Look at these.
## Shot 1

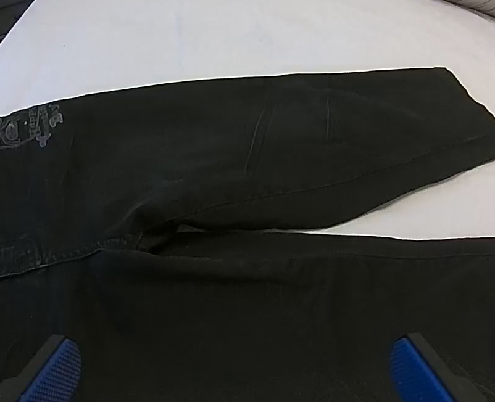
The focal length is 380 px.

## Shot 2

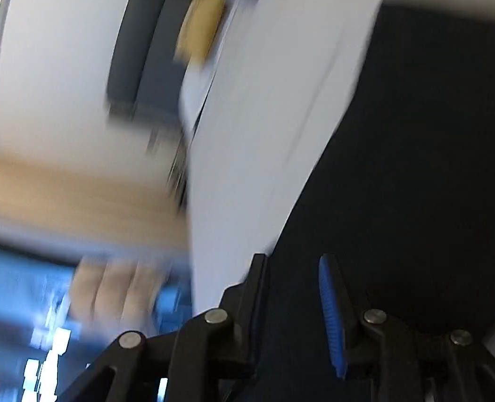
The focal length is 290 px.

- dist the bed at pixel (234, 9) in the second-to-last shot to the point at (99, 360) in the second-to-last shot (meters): 0.609
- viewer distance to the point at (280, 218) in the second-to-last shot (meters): 0.274
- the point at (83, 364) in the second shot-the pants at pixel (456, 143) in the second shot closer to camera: pants at pixel (456, 143) in the second shot
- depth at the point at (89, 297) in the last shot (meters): 1.267
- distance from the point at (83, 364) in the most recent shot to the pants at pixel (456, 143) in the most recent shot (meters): 1.801
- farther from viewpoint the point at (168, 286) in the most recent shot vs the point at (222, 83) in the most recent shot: point at (168, 286) in the most recent shot
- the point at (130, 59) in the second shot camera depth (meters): 1.667
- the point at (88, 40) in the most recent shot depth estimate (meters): 1.576
